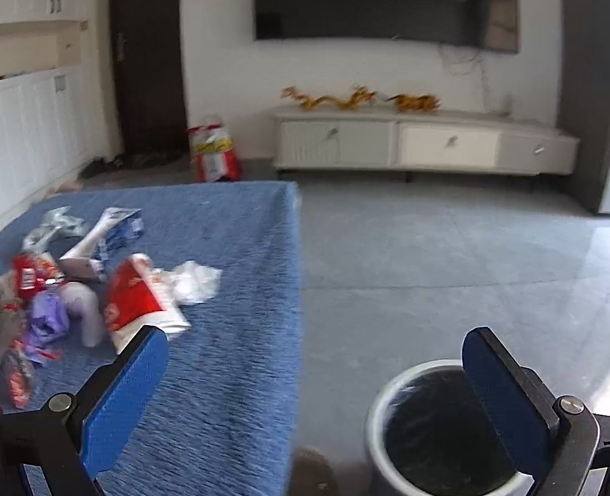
### depth of point x=404, y=213
(Unit: m)
1.53

### Could you figure out which of point x=72, y=4 and point x=482, y=9 is farther away?
point x=72, y=4

### Where along the depth axis is point x=139, y=193, counting from the camera? (Unit: m)
0.58

